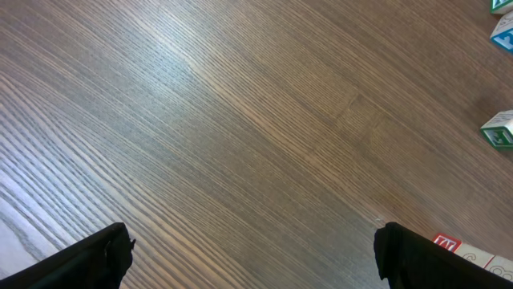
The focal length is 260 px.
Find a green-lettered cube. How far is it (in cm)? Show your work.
Pixel: (498, 128)
Endpoints: (496, 114), (496, 148)
Apparent size = 148 - 114 = 34 px
Physical size ≈ 3.9 cm
Distance = focal length · physical size / apparent size = 260 · 3.9 / 34 = 29.8 cm
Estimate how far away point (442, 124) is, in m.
0.290
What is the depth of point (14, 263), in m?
0.253
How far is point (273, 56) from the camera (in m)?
0.279
